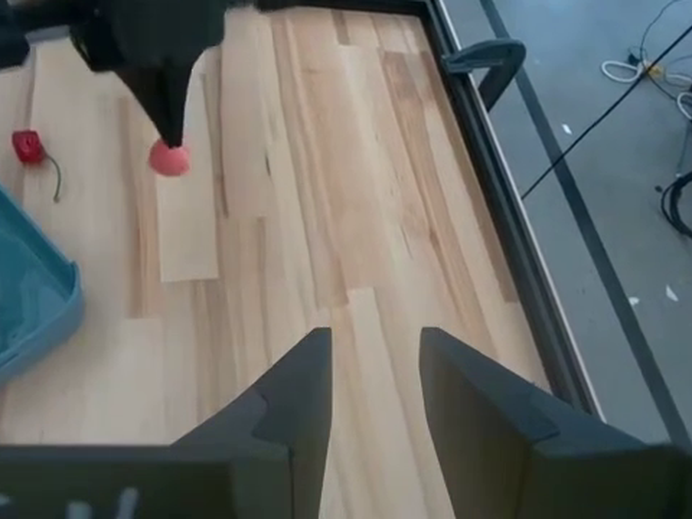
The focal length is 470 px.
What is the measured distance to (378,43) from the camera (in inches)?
20.06

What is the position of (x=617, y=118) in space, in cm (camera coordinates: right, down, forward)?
(115.9, -60.0, 200.1)

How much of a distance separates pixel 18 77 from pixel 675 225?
208.3 centimetres

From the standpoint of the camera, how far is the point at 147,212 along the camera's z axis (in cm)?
35.8

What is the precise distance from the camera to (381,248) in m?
0.40

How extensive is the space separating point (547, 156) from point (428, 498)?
1740 millimetres

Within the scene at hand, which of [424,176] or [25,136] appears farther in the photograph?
[424,176]

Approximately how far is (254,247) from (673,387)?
1.62 metres

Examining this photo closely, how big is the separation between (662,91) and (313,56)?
2.35 metres

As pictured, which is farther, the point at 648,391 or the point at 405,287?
the point at 648,391

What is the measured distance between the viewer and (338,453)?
1.049 ft

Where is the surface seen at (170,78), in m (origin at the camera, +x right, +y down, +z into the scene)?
(-0.102, -0.106, 0.271)

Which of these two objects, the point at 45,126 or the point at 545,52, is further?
the point at 545,52

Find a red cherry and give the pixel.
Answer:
(29, 144)

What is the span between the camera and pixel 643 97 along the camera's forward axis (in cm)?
212.5

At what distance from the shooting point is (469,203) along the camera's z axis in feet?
1.45

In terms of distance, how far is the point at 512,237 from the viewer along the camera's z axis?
1.373 ft

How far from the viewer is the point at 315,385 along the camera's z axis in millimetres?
75
